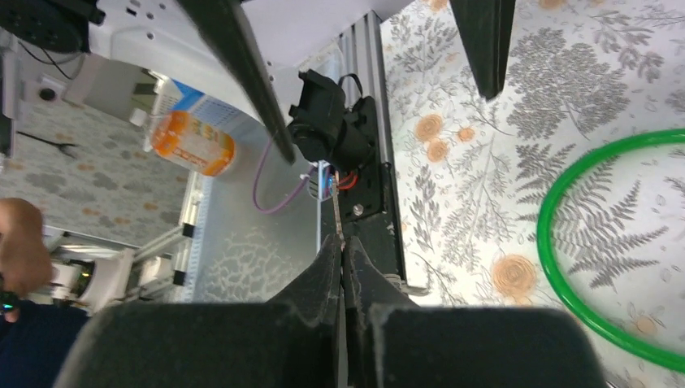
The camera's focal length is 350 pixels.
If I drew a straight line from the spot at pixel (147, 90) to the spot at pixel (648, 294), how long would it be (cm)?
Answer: 271.3cm
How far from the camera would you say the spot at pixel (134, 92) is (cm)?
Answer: Estimated at 226.3cm.
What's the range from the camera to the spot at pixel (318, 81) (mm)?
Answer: It's roughly 414mm from the lens.
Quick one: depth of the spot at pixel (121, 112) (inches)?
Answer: It's about 84.4in away.
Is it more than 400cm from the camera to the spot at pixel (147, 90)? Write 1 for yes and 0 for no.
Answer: 0
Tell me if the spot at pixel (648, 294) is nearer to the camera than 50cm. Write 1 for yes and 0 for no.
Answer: 1
